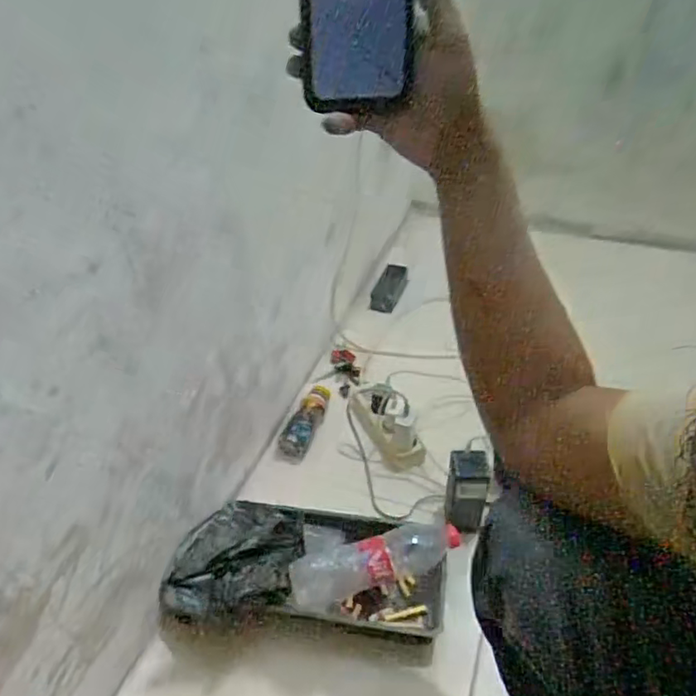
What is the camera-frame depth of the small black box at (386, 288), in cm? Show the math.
Edge pixels: (401, 265), (376, 311)
Real span parallel to the image plane ≈ 12.2 cm
Span in pixels = √((401 − 376)² + (311 − 265)²) = 52 px
Focal length ≈ 580 px
Distance from the camera = focal length × real span / span in pixels = 580 × 12.2 / 52 = 136.1 cm
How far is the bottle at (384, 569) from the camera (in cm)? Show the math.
Edge pixels: (291, 590), (461, 538)
Real span parallel to the image plane ≈ 23.3 cm
Span in pixels = √((461 − 291)² + (590 − 538)²) = 178 px
Distance from the camera = focal length × real span / span in pixels = 580 × 23.3 / 178 = 75.9 cm
